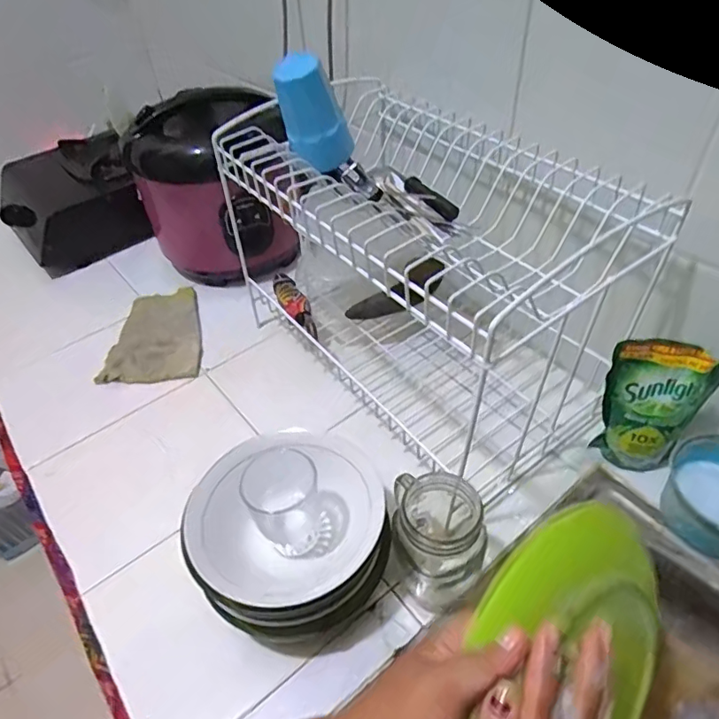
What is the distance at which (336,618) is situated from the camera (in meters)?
0.461

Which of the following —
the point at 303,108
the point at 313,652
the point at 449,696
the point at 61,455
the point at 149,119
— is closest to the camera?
the point at 449,696

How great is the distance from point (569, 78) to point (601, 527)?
42.8 centimetres

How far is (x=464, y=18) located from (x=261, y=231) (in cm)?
39.9

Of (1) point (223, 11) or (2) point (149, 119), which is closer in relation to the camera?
(2) point (149, 119)

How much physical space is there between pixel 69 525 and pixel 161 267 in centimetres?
53.0

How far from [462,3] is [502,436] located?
1.809ft

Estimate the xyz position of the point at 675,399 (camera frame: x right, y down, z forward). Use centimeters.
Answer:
(30.9, 3.9, 52.1)

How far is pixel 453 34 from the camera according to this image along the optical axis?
0.702m

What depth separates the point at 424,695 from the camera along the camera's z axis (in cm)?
29.0

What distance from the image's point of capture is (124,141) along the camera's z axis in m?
0.807

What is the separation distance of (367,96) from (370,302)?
26.8 centimetres

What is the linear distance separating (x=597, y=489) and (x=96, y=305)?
35.77 inches

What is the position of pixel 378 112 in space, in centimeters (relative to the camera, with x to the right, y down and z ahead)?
(2.4, -31.3, 67.5)

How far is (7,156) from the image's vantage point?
1058 mm

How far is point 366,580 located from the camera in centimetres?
47.2

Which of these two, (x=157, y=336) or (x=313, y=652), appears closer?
(x=313, y=652)

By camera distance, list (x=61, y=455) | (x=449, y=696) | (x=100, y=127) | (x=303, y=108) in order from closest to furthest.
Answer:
(x=449, y=696)
(x=303, y=108)
(x=61, y=455)
(x=100, y=127)

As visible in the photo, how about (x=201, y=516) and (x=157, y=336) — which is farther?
(x=157, y=336)

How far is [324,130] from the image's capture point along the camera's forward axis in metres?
0.602

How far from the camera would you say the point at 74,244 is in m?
0.962

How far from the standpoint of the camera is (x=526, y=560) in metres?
0.324

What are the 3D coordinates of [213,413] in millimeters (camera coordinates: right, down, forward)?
(-201, 74, 734)
